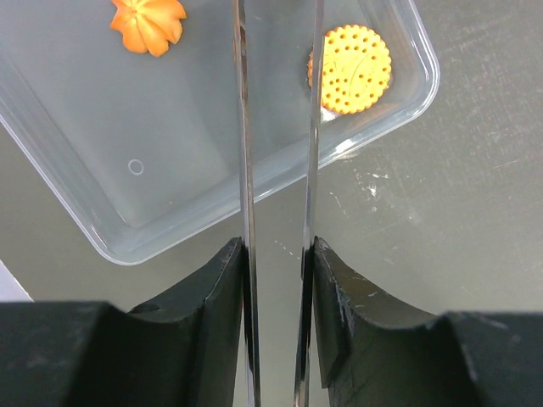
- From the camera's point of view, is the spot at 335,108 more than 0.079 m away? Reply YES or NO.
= YES
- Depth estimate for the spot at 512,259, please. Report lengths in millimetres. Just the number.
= 225
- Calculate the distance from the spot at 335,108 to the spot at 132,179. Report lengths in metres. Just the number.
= 0.144
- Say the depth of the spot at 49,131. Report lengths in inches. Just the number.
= 8.7
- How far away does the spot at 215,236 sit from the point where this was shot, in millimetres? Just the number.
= 238
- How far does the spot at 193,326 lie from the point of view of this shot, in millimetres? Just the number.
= 53
